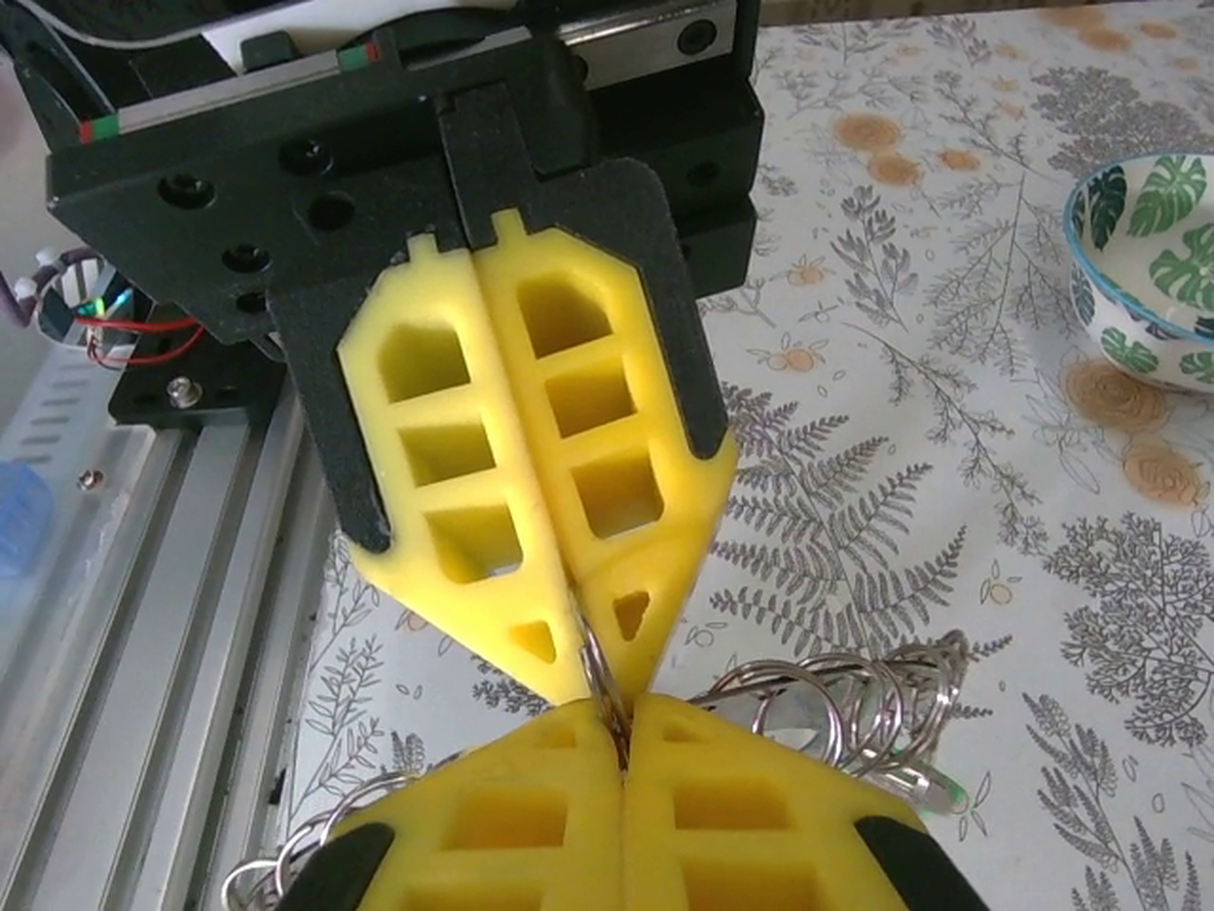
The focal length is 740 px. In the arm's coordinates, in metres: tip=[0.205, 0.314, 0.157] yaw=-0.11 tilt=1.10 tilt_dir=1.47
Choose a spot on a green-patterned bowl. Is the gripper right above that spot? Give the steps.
Green-patterned bowl: pixel (1140, 217)
Spot straight below the gripper: (629, 899)
Error right in the image ≈ 0.232 m
Error up in the image ≈ 0.249 m
Image right, in the arm's axes = (cos(yaw), sin(yaw)) = (cos(-0.11), sin(-0.11)) = (0.994, -0.110)
Image up, in the arm's axes = (-sin(yaw), cos(yaw)) = (0.110, 0.994)
Move = error right × image right + error up × image up = 0.232 × (0.994, -0.110) + 0.249 × (0.110, 0.994) = (0.258, 0.222) m
New position = tip + move = (0.205, 0.314) + (0.258, 0.222) = (0.463, 0.536) m
Distance to move = √(0.258² + 0.222²) = 0.340 m
Lined up (within 0.02 m)? 0.340 ≥ 0.02, so no
